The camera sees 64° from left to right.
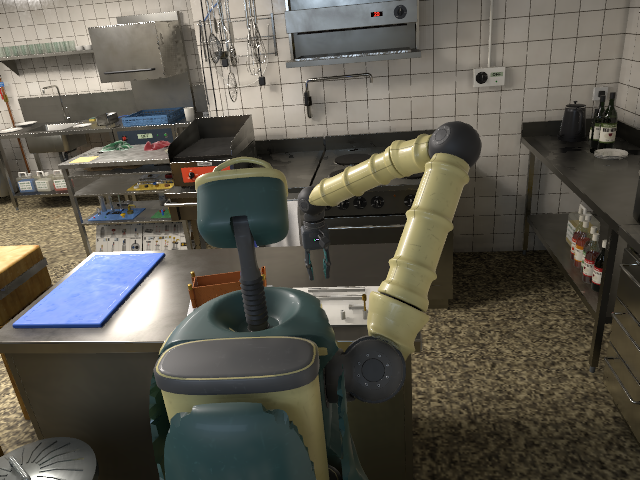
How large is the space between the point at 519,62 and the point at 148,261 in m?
2.697

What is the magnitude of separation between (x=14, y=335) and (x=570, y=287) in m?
3.129

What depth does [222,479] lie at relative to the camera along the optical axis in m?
0.754

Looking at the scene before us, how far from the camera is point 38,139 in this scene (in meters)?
5.644

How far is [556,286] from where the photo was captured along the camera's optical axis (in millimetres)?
3385

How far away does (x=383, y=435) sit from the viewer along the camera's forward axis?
5.474 ft

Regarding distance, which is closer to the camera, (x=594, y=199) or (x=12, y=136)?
(x=594, y=199)

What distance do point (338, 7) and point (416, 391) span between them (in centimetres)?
224.9

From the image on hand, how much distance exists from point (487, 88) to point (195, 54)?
350.0 cm

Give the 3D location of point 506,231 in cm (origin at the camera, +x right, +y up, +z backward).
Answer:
(140.3, 6.4, -385.8)

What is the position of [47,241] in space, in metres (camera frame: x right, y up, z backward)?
(-2.635, -0.014, -4.959)

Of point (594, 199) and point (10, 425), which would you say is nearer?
point (594, 199)

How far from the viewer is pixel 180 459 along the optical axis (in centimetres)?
76.8

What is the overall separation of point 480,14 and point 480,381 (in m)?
2.281

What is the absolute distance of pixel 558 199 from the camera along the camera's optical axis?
371.5 centimetres

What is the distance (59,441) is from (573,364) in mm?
2381

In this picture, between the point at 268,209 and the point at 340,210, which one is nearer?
the point at 268,209

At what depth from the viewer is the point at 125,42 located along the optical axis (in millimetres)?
5020

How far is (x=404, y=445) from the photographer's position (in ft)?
5.498

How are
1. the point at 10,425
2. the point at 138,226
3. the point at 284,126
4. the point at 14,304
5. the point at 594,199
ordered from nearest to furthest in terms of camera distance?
the point at 14,304, the point at 594,199, the point at 10,425, the point at 284,126, the point at 138,226

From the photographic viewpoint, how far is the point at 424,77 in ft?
11.423

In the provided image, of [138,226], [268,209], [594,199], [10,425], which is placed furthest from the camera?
[138,226]

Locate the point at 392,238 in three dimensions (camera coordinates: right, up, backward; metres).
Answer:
(0.428, 0.009, -3.028)
